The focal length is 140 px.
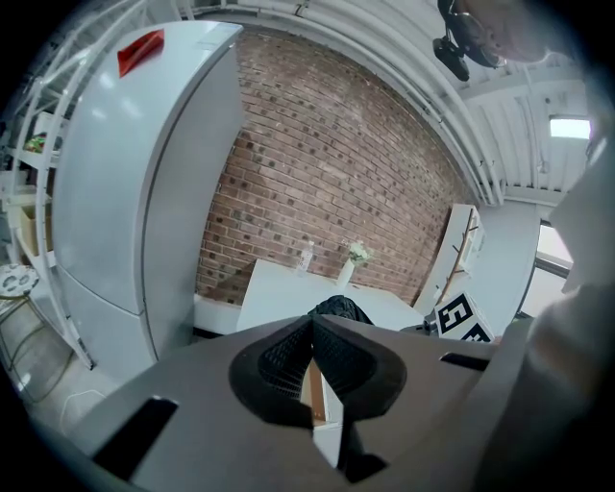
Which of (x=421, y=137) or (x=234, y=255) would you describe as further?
(x=421, y=137)

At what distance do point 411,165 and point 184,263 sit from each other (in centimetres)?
173.2

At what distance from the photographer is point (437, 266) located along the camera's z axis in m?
1.320

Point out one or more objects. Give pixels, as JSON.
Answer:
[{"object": "tall white fridge", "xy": [144, 192]}]

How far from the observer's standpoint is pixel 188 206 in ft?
1.476

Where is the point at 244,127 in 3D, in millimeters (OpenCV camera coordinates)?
(-373, -684, 672)

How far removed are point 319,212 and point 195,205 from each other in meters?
0.680

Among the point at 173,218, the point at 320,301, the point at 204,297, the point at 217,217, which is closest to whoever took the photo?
the point at 173,218

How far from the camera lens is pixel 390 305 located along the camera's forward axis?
910mm

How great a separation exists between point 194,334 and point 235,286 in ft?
1.795

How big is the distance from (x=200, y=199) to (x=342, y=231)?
2.782ft

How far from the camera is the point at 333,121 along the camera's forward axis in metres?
0.789

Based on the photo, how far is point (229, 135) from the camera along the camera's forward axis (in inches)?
21.18

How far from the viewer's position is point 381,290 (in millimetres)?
1173

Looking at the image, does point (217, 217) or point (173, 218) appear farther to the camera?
point (217, 217)

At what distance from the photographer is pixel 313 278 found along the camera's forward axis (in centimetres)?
92.2

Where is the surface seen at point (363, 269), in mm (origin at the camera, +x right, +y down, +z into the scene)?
(446, 205, 1119)

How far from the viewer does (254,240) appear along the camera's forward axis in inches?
33.41
